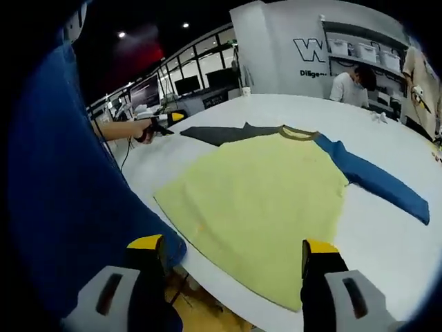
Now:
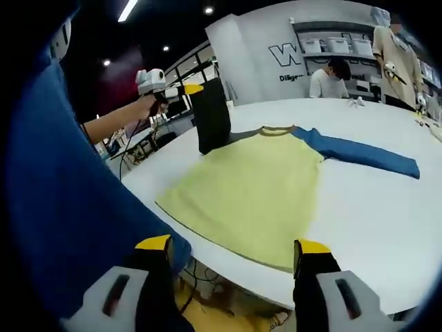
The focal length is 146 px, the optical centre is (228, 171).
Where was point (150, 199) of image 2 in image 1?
[147, 192]
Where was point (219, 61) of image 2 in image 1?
[240, 44]
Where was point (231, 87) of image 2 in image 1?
[249, 72]
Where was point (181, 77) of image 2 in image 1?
[198, 55]
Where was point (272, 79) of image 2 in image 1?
[292, 71]
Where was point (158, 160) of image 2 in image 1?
[163, 144]
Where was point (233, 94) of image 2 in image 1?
[249, 79]
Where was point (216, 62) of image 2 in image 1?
[236, 45]
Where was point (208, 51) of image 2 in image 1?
[230, 33]
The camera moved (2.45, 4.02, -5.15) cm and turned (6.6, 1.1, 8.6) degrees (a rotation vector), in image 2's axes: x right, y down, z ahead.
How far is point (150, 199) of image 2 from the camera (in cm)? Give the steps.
In image 1: (147, 192)
Lens distortion: too large to triangulate
Depth by eye: about 38.1 cm
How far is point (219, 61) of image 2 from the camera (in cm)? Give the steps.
In image 1: (240, 44)
Lens distortion: too large to triangulate
Depth by eye: about 228.3 cm
